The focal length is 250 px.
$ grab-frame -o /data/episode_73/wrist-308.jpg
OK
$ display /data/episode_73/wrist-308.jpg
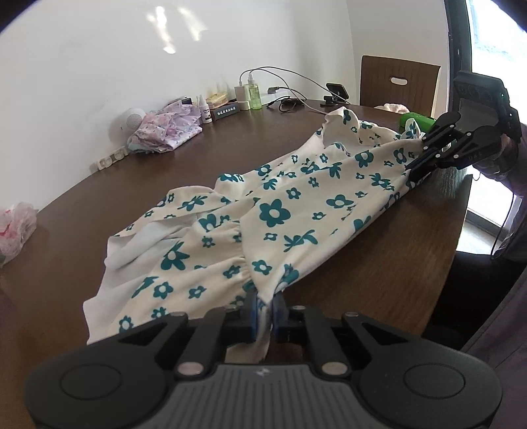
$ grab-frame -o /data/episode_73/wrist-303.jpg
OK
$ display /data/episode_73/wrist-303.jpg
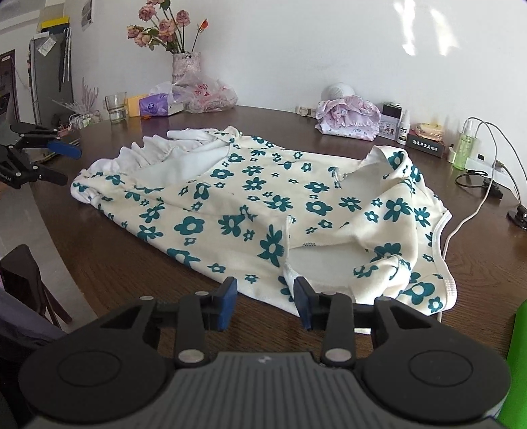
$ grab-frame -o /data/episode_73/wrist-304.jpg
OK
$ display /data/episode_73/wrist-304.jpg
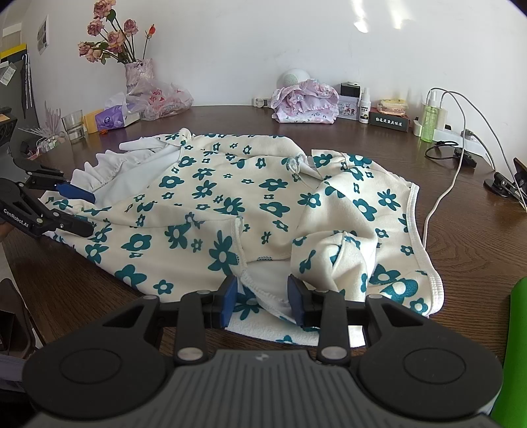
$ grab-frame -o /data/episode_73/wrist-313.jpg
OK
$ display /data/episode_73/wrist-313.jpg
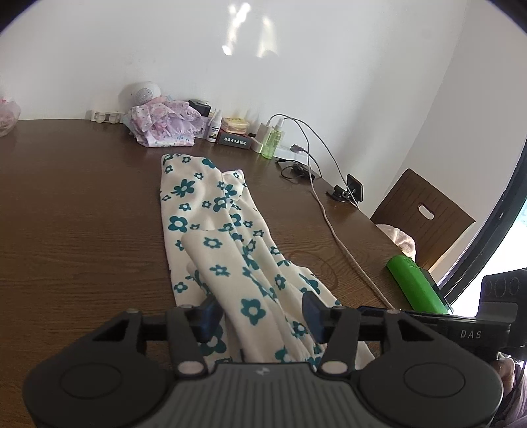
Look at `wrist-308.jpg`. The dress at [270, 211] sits 237 millimetres from the camera.
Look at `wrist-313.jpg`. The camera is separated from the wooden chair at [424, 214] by 856 millimetres.
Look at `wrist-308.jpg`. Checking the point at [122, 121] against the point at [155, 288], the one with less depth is the point at [155, 288].
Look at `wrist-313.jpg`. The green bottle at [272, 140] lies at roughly 691 millimetres from the camera.
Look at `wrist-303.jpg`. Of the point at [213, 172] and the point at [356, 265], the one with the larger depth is the point at [213, 172].
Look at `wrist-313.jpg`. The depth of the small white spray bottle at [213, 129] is 632 millimetres.
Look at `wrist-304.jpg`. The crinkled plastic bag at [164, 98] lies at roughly 756 millimetres from the camera.
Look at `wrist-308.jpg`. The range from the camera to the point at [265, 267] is 175 millimetres.
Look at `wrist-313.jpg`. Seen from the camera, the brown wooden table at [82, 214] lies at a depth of 240 millimetres.
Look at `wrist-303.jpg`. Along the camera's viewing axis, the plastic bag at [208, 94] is 831 millimetres out.
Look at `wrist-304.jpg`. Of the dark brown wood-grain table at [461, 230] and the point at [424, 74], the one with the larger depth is the point at [424, 74].
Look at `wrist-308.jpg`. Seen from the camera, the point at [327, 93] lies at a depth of 1115 millimetres.
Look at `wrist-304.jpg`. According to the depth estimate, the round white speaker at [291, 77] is 610 millimetres from the camera.
